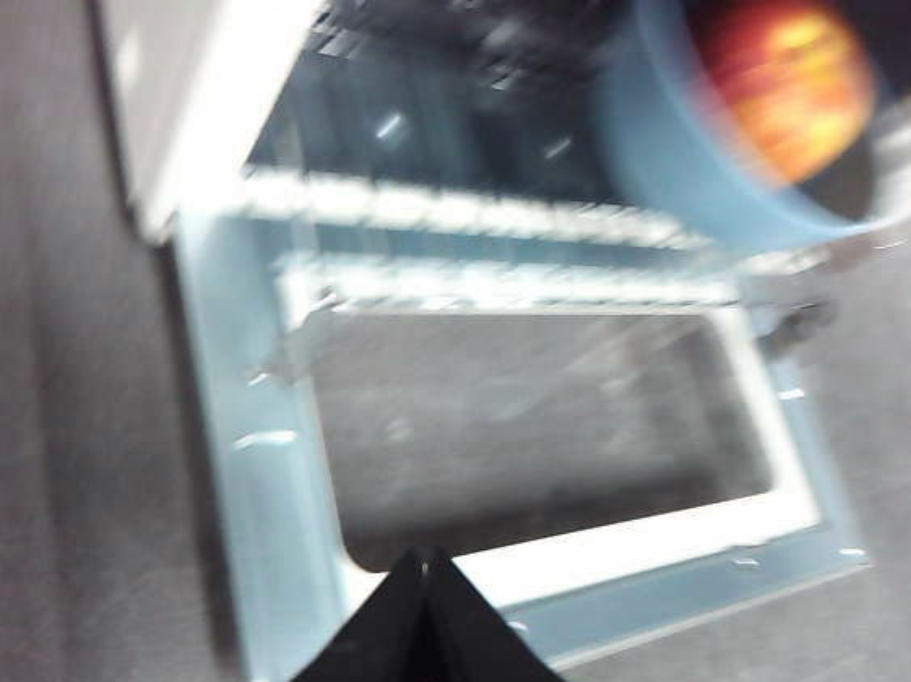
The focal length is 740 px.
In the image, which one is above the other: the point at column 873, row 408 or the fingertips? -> the point at column 873, row 408
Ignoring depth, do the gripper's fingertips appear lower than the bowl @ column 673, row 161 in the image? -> yes
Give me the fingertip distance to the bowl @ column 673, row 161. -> 20.4 centimetres
